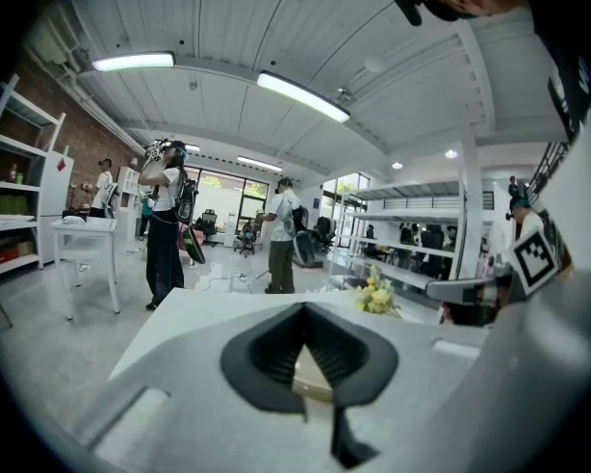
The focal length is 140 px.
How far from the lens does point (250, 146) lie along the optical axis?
2.93 m

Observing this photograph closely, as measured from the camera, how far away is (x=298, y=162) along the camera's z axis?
11.526 ft

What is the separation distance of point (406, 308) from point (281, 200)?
203.2 cm

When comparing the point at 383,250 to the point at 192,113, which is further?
the point at 383,250

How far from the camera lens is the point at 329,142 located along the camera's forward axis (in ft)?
8.51

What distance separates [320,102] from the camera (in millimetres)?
1283

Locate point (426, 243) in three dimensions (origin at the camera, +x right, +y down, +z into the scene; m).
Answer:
(2.184, 0.126, 1.934)

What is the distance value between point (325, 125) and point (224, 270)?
10.223 ft

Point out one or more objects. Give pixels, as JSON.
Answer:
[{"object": "container", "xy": [311, 377]}]

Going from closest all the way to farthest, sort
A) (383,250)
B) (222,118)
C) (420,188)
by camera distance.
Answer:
(420,188), (222,118), (383,250)

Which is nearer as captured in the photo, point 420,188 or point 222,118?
point 420,188

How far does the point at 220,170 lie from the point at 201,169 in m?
0.61

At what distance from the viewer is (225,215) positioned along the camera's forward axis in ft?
13.74

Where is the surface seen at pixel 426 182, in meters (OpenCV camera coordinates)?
(1.656, -0.669, 1.390)

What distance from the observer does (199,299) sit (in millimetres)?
382

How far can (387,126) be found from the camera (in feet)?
5.75

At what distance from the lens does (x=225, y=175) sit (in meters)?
4.05

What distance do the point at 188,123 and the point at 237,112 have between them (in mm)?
1261
